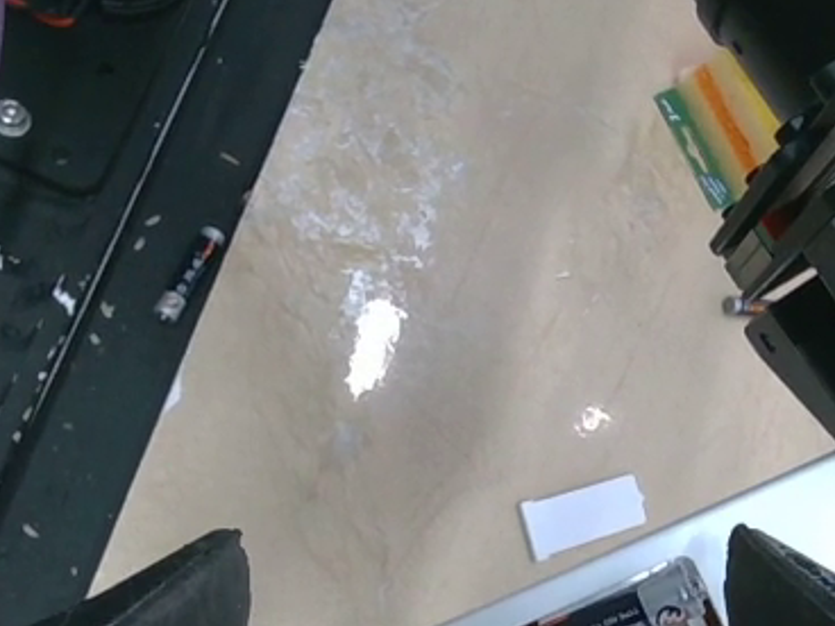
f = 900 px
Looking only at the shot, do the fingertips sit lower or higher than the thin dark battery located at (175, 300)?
Lower.
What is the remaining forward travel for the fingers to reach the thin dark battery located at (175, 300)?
18.4cm.
